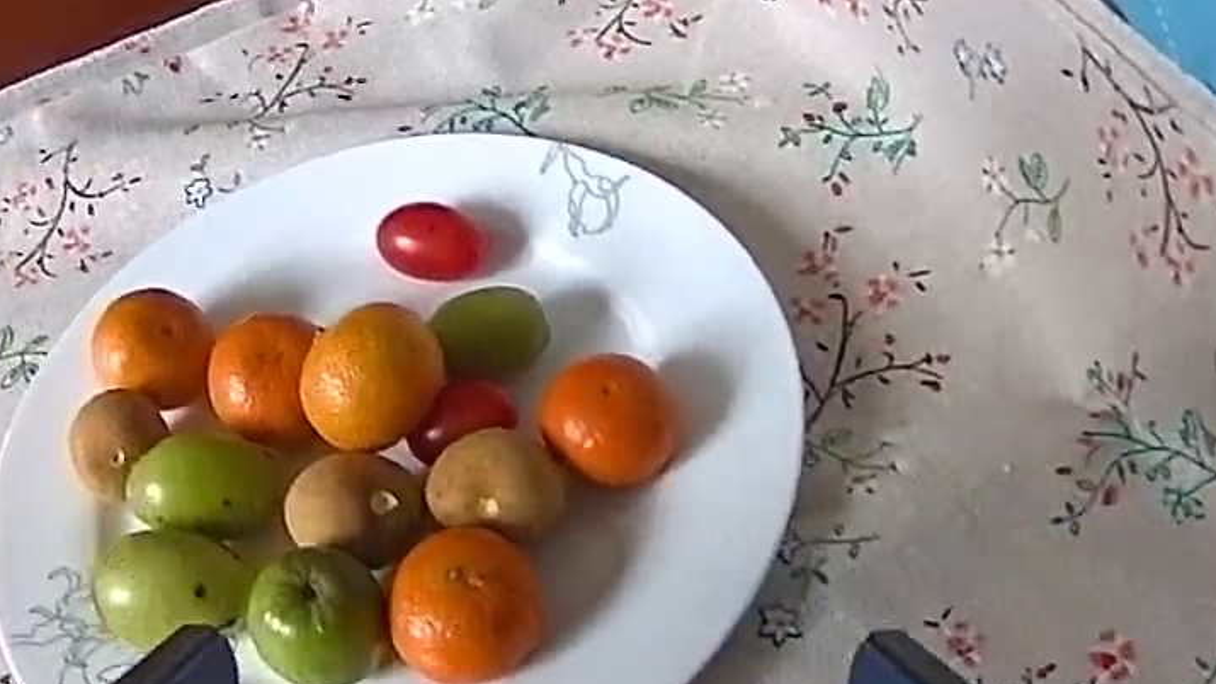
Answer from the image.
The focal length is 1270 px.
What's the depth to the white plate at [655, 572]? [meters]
0.267 m
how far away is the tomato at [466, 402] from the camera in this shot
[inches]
11.5 in
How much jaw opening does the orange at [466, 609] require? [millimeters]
31 mm
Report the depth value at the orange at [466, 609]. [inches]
9.8 in
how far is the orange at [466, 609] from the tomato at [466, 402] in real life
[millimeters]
59 mm
